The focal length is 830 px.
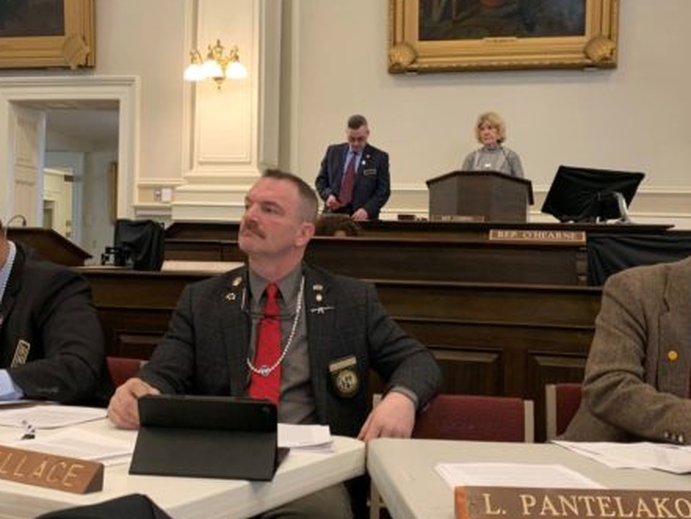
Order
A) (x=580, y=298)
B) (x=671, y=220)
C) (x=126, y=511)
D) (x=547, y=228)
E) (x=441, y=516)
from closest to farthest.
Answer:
(x=126, y=511) → (x=441, y=516) → (x=580, y=298) → (x=547, y=228) → (x=671, y=220)

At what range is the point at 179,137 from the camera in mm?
8540

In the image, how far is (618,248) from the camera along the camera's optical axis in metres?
4.65

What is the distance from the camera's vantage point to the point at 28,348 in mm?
2384

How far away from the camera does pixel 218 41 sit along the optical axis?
26.3ft

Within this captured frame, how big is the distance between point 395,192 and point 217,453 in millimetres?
7329

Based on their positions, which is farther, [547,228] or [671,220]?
[671,220]

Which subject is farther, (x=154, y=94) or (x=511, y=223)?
(x=154, y=94)

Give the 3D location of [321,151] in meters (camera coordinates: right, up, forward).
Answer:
(-0.25, 1.14, 8.70)

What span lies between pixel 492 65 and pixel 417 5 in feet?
3.20

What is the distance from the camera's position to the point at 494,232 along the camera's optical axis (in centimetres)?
574

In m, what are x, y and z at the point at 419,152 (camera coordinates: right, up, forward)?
(0.76, 1.10, 8.51)

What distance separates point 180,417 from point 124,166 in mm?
7665

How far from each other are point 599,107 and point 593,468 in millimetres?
7248

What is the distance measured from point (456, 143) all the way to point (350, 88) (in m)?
1.25

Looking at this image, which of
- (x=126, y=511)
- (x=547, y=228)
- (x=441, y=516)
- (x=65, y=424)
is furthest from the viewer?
(x=547, y=228)

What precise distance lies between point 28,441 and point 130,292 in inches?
91.4

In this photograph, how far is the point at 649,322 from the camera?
208cm

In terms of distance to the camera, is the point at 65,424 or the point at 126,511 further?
the point at 65,424

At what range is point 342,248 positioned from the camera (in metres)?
4.67

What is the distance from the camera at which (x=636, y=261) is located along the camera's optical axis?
15.1 feet

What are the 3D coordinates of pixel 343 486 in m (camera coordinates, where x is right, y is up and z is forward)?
(0.00, -0.52, 1.90)

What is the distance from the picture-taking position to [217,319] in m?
2.28
